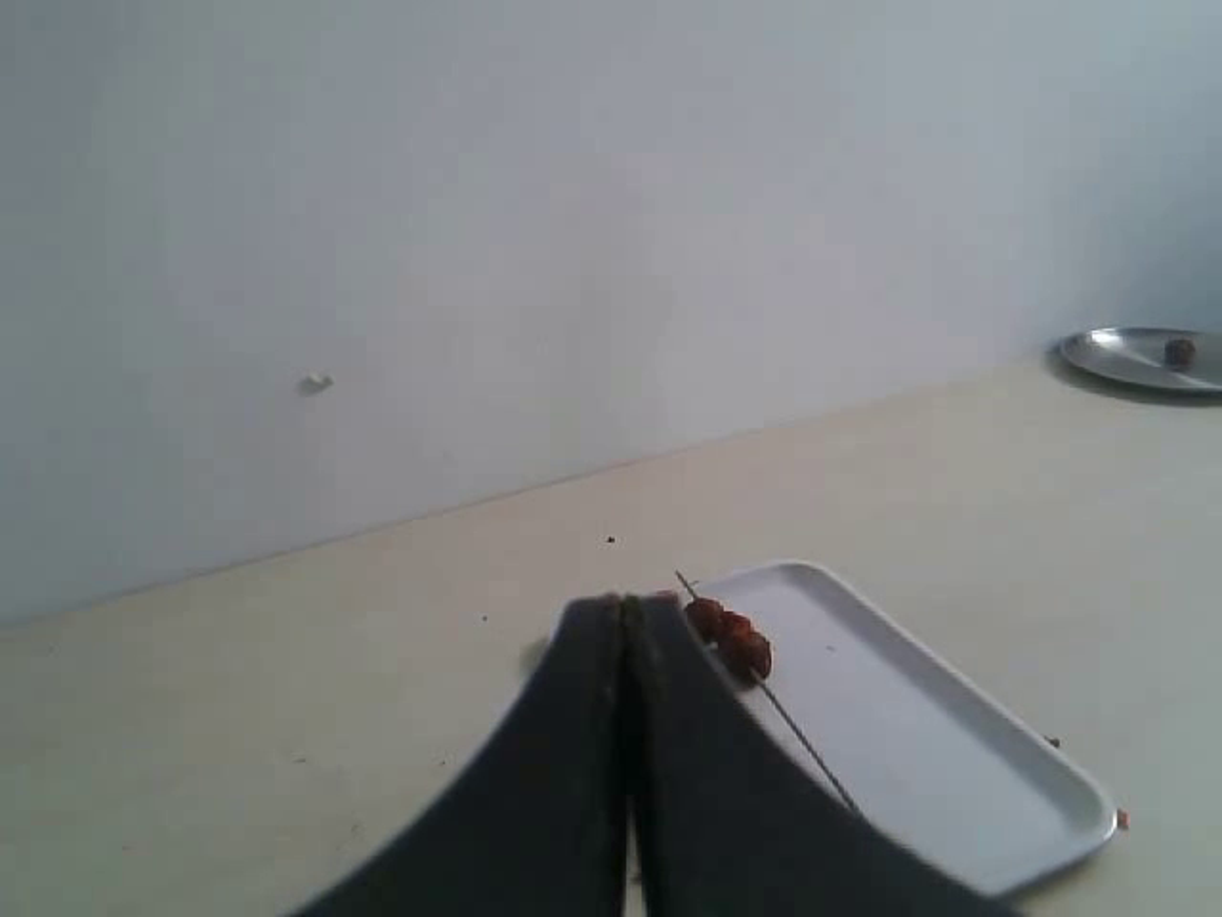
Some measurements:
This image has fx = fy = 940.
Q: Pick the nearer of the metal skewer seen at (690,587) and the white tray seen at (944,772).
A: That's the white tray.
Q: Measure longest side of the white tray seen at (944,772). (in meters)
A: Estimated 0.258 m.
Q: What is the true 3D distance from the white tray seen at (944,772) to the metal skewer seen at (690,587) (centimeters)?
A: Close to 19.4 cm.
